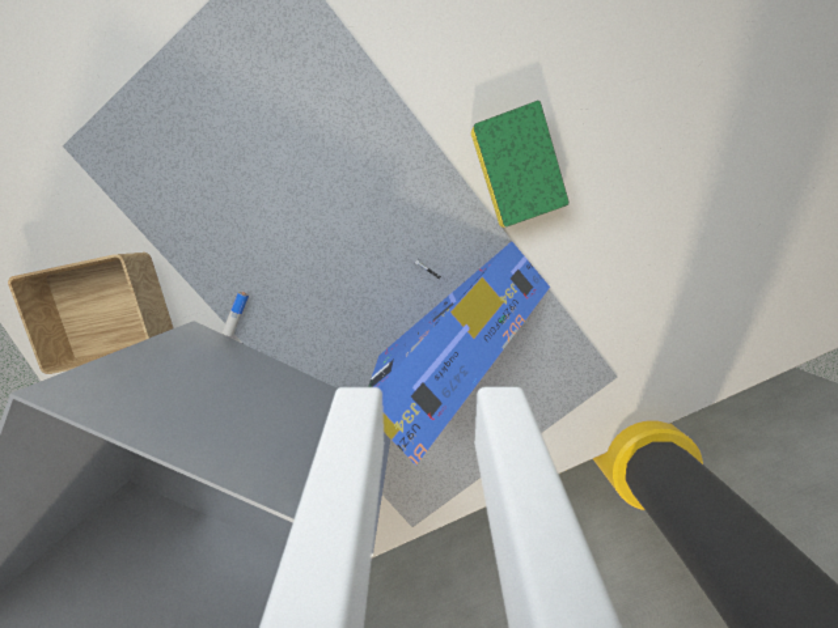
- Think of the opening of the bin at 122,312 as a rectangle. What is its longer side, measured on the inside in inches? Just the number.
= 4.0
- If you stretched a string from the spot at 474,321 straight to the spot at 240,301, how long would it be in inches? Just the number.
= 8.8
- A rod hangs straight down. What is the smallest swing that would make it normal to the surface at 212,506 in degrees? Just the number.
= 0
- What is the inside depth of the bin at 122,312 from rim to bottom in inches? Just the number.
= 1.5
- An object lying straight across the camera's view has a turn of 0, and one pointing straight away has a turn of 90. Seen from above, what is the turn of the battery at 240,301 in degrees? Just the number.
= 65
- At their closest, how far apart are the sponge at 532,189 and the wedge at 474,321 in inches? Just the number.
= 0.6
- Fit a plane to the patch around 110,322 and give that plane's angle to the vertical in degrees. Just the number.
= 90
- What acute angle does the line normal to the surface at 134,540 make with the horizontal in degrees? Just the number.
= 0
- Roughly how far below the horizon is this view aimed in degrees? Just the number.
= 79
